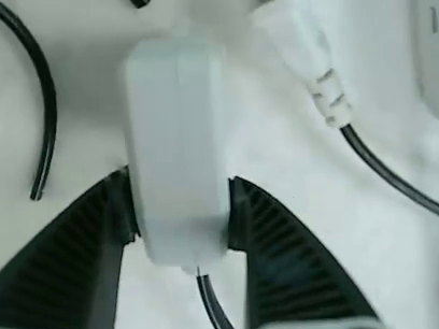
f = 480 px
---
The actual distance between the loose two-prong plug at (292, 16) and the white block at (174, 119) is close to 3 centimeters.
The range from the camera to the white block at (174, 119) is 10 centimeters.
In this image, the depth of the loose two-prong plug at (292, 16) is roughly 10 centimeters.
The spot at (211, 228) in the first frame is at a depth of 12 centimeters.
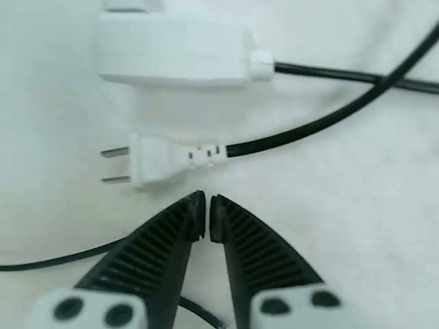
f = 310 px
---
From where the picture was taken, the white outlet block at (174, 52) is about 9 centimeters away.
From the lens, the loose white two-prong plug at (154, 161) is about 14 centimeters away.
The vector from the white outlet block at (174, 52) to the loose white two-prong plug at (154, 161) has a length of 6 centimeters.
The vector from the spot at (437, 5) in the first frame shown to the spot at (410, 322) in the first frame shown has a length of 11 centimeters.
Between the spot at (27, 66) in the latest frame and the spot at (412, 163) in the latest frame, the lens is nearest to the spot at (412, 163) in the latest frame.
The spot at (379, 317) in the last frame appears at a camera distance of 13 centimeters.
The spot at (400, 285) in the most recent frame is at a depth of 13 centimeters.
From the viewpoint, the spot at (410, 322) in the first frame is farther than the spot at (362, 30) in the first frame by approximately 4 centimeters.
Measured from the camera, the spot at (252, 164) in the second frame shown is 13 centimeters away.
